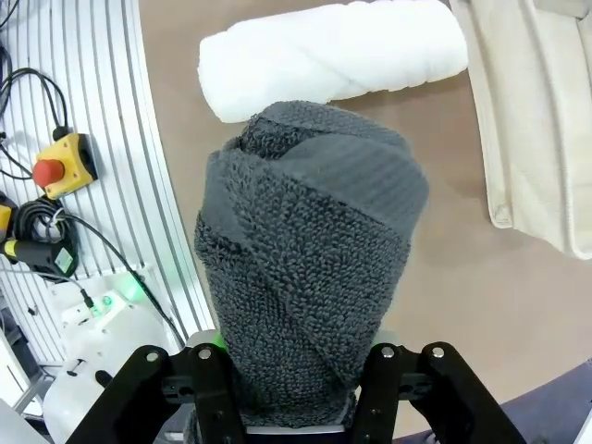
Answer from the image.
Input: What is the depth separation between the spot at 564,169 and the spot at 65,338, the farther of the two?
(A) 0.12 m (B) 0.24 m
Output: (B)
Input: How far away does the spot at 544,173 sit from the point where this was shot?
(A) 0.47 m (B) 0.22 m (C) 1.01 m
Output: (B)
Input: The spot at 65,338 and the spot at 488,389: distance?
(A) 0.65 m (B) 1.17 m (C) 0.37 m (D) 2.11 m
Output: (A)
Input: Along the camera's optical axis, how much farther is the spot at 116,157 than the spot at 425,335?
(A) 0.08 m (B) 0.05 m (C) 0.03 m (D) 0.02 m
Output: (A)
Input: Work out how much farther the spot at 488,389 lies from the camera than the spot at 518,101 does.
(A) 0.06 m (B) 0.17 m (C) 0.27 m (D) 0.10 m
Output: (B)
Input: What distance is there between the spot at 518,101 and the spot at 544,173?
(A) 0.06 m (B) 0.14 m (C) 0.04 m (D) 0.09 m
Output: (A)
